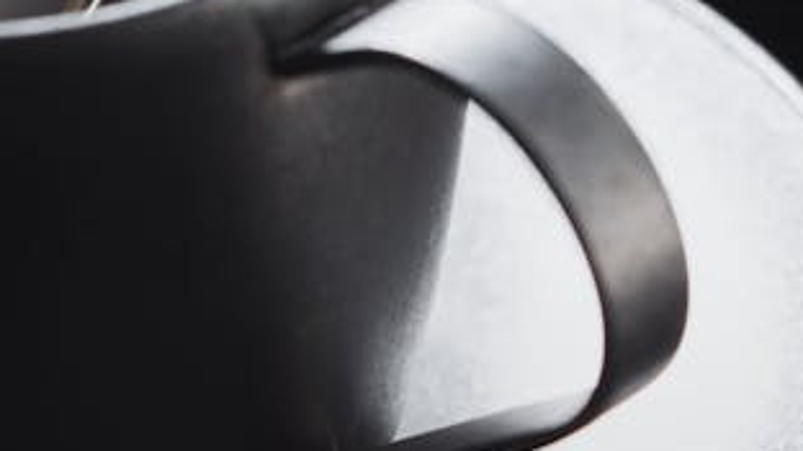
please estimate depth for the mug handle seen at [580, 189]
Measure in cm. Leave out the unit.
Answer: 35.7
